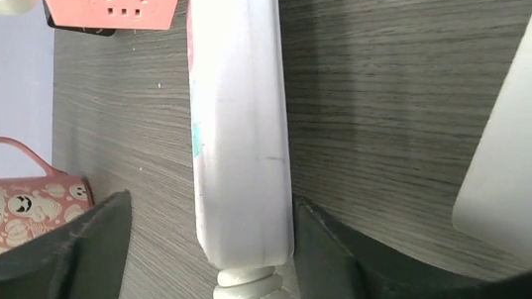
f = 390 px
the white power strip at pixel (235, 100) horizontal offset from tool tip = 9 millimetres right
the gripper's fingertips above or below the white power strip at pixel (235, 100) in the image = below
